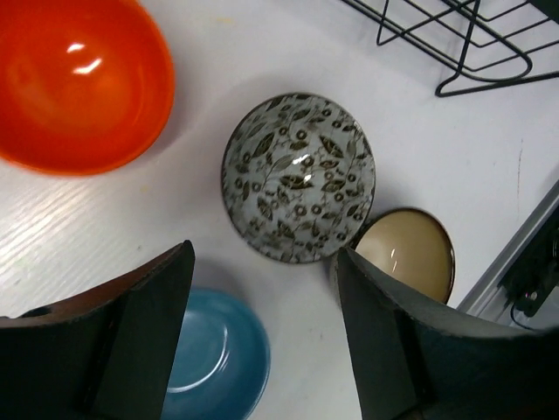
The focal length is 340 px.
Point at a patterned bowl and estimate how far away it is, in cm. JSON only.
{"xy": [298, 170], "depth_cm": 28.4}
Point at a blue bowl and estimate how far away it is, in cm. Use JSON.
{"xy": [220, 371], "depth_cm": 27.1}
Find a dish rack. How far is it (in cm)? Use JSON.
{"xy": [513, 47], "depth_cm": 24.1}
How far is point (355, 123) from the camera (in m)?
0.24
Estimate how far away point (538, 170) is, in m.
0.42
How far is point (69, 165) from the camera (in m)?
0.19
